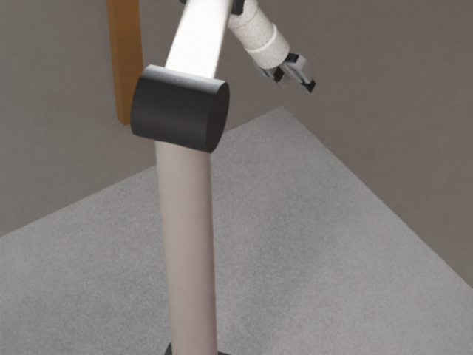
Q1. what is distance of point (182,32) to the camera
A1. The depth is 1.53 meters.

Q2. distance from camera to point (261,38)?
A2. The camera is 1.87 meters from point (261,38).

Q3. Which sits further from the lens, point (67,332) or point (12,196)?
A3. Point (12,196), I'd say.

